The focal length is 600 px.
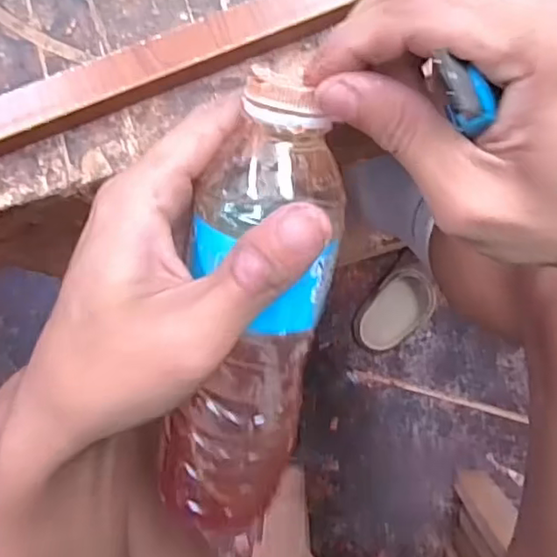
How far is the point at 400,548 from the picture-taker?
1.074m

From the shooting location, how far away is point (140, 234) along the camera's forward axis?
193 millimetres

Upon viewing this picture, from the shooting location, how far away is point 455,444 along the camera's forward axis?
3.549 ft

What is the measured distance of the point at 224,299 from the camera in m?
0.185

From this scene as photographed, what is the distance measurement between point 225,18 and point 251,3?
0.053ft

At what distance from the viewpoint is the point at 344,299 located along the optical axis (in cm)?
111.9

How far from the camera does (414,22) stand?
0.520 feet

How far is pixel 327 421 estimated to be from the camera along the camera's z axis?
1101 millimetres

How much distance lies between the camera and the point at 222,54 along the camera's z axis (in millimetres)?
286

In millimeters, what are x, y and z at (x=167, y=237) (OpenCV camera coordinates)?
(-36, -15, 199)

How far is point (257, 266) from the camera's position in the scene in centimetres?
18.6

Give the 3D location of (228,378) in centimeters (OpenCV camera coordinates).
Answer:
(-1.8, 3.5, 23.3)

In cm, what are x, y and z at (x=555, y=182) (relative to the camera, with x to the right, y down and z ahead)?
(7.9, -2.8, 16.5)
